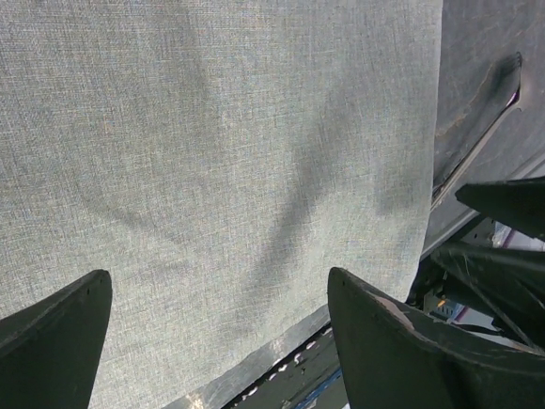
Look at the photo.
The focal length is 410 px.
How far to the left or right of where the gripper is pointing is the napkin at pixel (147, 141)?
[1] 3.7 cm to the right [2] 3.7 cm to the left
[2]
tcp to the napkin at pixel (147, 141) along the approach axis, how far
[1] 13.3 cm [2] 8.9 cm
[2]
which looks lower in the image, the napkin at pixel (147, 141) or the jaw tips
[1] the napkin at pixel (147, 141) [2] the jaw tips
[2]
